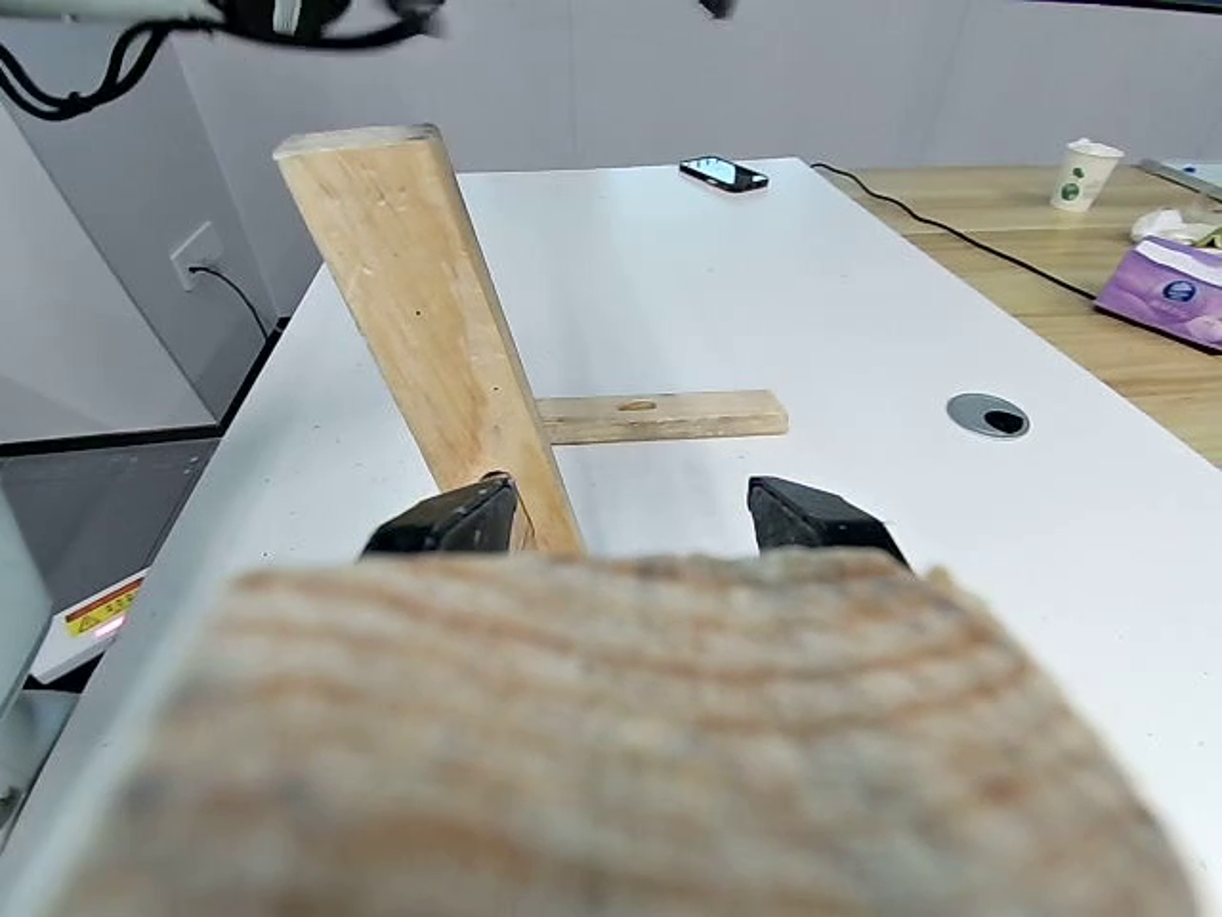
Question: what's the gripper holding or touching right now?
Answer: looks like a piece of wood

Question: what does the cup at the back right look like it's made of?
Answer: it looks like it's made of paper.

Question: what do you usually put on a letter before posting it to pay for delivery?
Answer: a postage stamp

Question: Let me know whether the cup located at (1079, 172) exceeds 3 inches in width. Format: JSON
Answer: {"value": false}

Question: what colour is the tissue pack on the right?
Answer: purple and white

